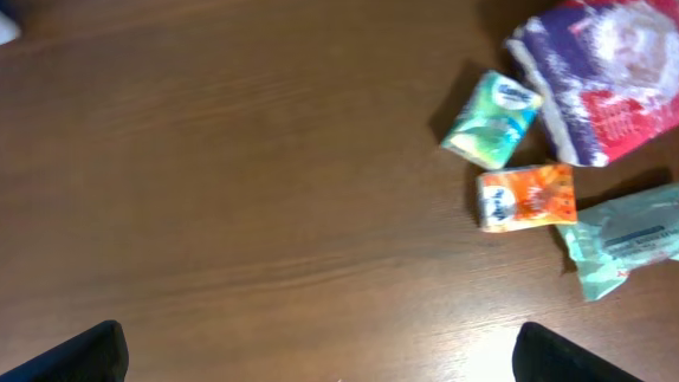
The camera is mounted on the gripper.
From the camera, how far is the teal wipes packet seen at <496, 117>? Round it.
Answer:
33 centimetres
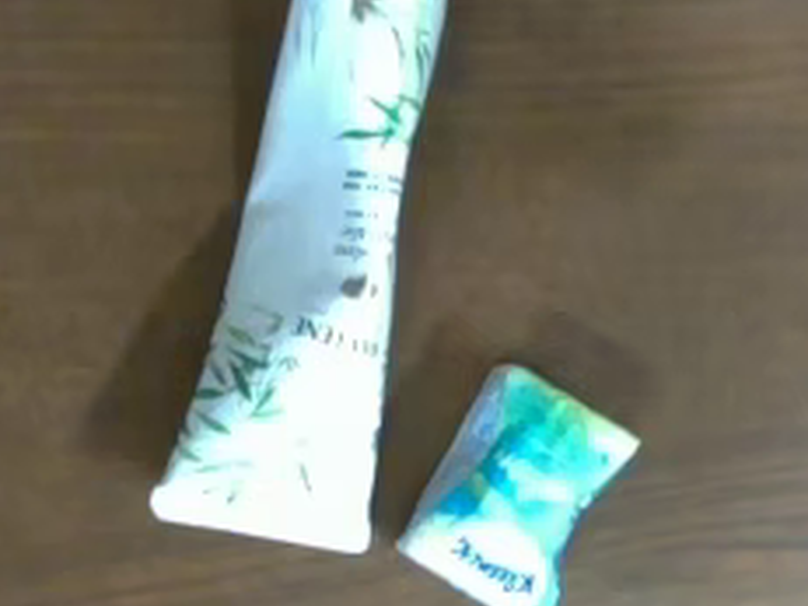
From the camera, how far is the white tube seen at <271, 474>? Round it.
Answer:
35 centimetres
